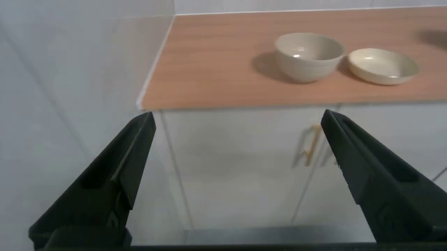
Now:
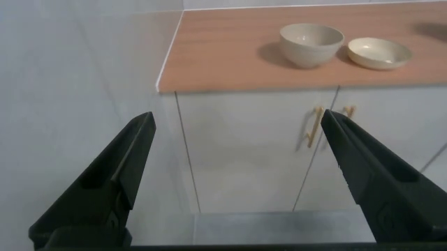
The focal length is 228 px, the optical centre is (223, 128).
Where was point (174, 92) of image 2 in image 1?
[160, 109]
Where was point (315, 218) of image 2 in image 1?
[313, 232]
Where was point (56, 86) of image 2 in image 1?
out of view
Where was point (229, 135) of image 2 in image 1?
[221, 152]
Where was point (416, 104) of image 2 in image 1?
[422, 120]
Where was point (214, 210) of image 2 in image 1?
[207, 224]
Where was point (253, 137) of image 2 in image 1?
[247, 154]
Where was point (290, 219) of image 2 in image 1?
[287, 232]
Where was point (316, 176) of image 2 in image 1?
[315, 191]
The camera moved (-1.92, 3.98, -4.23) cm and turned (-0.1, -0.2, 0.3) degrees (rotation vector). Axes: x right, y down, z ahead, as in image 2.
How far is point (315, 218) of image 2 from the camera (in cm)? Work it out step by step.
In image 1: (313, 232)
Lens distortion: small
Without the rotation = (313, 232) rotated by (0.1, 0.2, -0.3) degrees = (314, 231)
Disparity in y = 231 − 218 = 13 px
Pixels from centre = 231 − 128 = 103 px
Depth = (focal length × move down − pixels from centre × move ahead) ÷ disparity = (228 × 3.98 − 103 × (-4.23)) ÷ 13 = (907.44 − (-435.69)) ÷ 13 = 1343.13 ÷ 13 = 103.3 cm
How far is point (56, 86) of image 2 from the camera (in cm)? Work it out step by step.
In image 1: out of view, so can't triangulate
Estimated depth ≈ 19.9 cm
